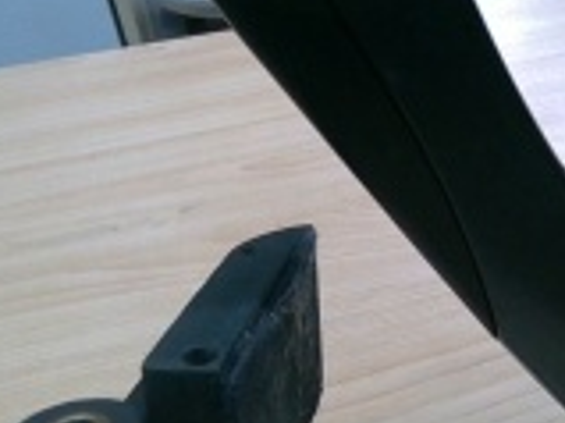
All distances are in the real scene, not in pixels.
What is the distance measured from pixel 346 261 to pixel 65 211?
0.482ft

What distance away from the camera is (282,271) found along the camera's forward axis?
0.091m

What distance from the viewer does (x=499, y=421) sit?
257 millimetres

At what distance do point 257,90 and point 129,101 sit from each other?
7.6cm

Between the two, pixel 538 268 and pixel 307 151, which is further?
pixel 307 151

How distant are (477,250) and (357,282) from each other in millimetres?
221

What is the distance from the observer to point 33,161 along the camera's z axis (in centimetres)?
44.9

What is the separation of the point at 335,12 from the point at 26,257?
0.315 m

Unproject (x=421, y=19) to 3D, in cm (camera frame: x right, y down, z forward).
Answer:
(1.7, -2.3, 9.2)

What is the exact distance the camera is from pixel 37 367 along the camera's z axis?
12.56 inches

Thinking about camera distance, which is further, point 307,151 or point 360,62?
point 307,151

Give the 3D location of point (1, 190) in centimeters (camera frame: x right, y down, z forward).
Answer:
(-13.8, -1.0, 42.9)

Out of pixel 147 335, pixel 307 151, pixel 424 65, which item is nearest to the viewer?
pixel 424 65

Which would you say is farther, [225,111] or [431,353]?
[225,111]

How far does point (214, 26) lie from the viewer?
204.6 centimetres

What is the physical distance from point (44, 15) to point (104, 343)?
1.232 meters

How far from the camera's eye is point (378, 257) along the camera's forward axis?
13.32 inches

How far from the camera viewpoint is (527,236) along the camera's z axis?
10.4 centimetres

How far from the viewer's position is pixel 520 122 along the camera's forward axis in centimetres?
8.8

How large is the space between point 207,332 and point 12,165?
15.52 inches

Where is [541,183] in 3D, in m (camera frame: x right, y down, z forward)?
(0.034, -0.004, 0.096)

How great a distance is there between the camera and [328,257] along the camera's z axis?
344 millimetres

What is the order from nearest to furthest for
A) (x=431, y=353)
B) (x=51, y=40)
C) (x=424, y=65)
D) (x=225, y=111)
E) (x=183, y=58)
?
(x=424, y=65)
(x=431, y=353)
(x=225, y=111)
(x=183, y=58)
(x=51, y=40)
